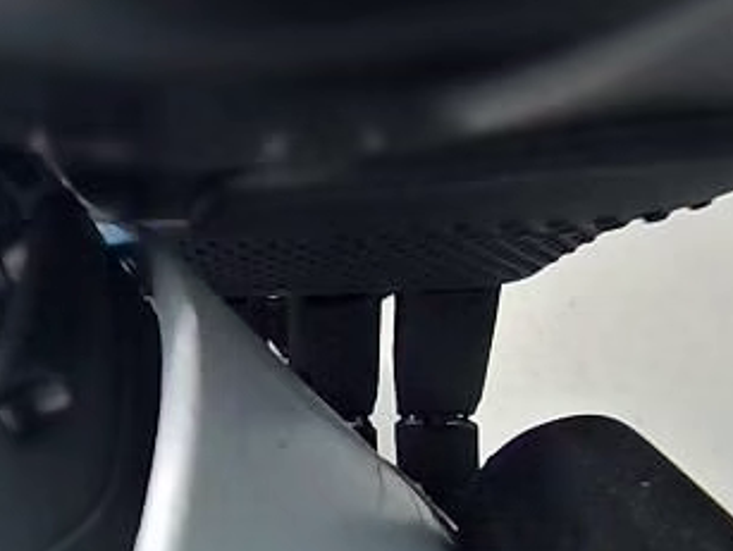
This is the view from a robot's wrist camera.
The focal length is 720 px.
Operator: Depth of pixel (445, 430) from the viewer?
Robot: Approximately 4.6 in.
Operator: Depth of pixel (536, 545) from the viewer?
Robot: Approximately 3.3 in.
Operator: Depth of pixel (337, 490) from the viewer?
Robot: Approximately 2.8 in.
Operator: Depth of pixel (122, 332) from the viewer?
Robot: Approximately 2.4 in.
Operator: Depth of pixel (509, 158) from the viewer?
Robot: Approximately 2.6 in.
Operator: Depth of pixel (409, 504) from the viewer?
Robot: Approximately 3.4 in.
